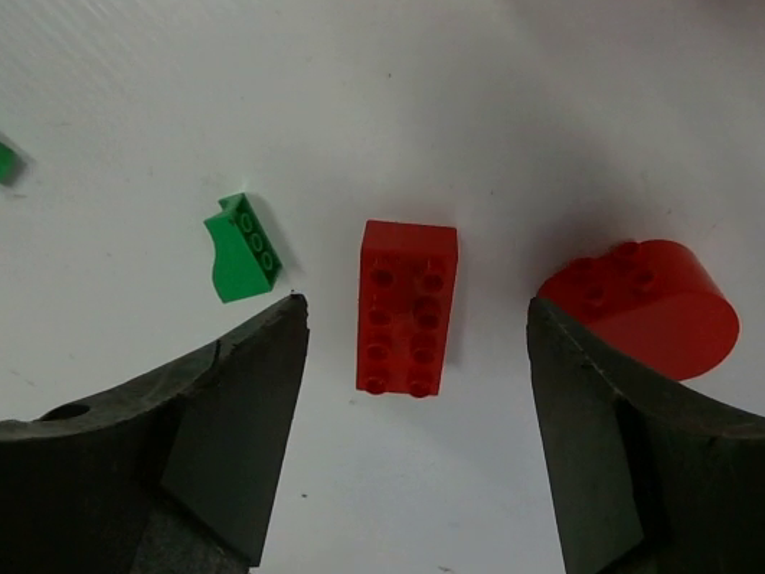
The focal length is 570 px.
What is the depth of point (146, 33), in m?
0.165
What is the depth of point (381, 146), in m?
0.183
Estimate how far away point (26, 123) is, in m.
0.180
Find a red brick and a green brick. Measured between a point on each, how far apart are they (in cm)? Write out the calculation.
Red brick: at (406, 307), depth ≈ 19.3 cm
Green brick: at (244, 251), depth ≈ 18.7 cm
Difference in the image plane ≈ 5.7 cm
Depth difference = 19.3 - 18.7 = 0.6 cm
Total distance = √(difference in the image plane² + depth difference²) = √(5.7² + 0.6²) = 5.7 cm
